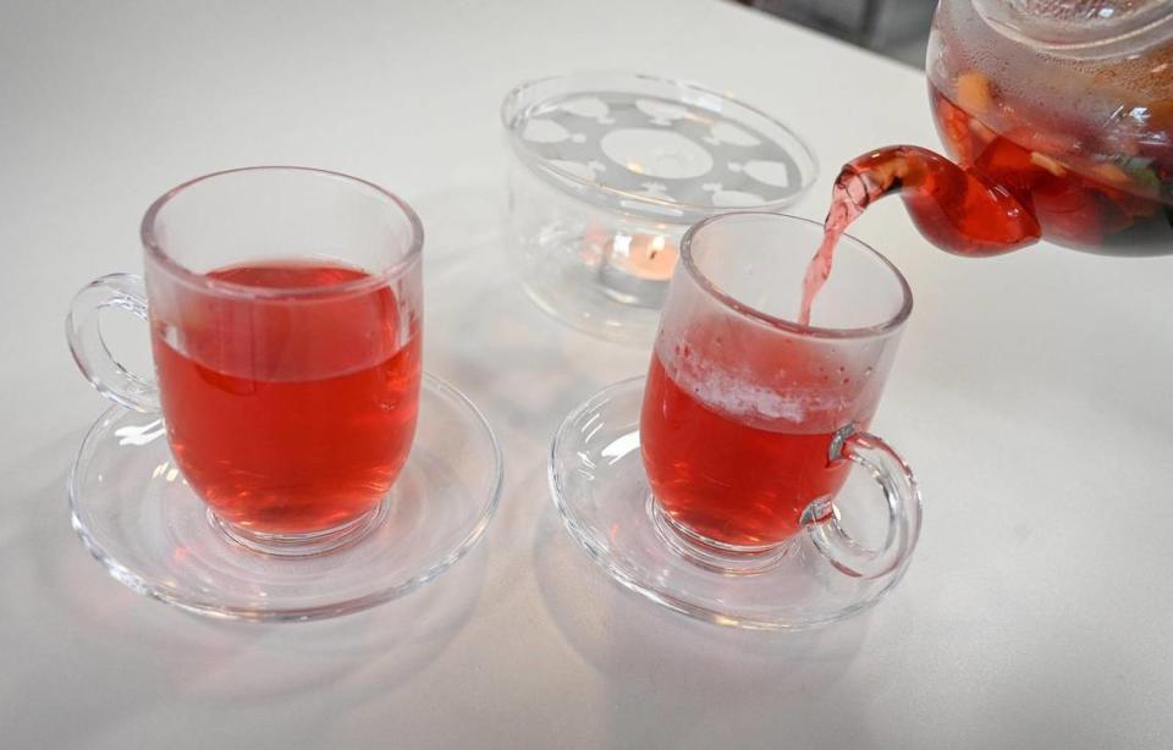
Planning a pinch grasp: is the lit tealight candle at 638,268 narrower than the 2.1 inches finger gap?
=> yes
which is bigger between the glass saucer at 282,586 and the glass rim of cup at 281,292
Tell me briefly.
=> The glass saucer.
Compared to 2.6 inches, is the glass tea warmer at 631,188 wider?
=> yes
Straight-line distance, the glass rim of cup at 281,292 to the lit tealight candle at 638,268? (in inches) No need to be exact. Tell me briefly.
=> It comes to 8 inches.
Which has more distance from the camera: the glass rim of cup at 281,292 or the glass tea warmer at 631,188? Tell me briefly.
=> the glass tea warmer
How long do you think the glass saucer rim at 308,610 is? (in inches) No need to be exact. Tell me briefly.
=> Roughly 4 inches at its longest.
